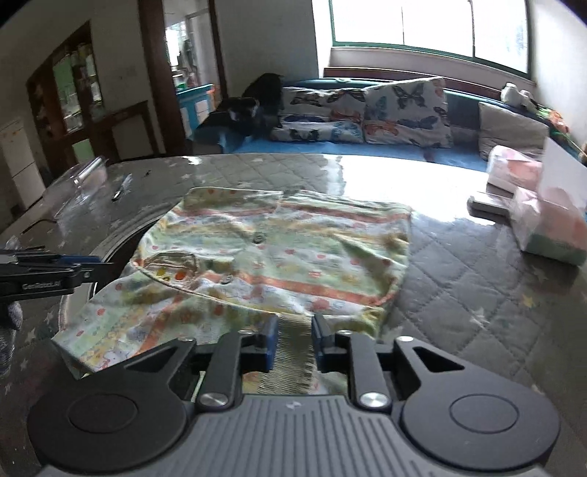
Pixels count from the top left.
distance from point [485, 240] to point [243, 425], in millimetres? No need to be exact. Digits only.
349
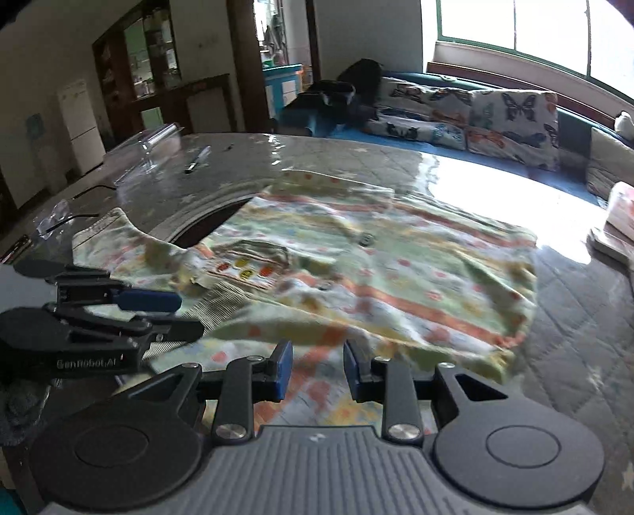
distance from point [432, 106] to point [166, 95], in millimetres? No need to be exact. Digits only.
2227
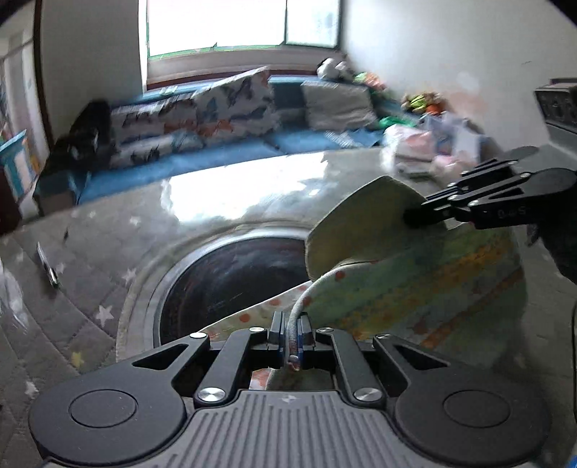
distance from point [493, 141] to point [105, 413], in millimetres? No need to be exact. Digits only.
2123
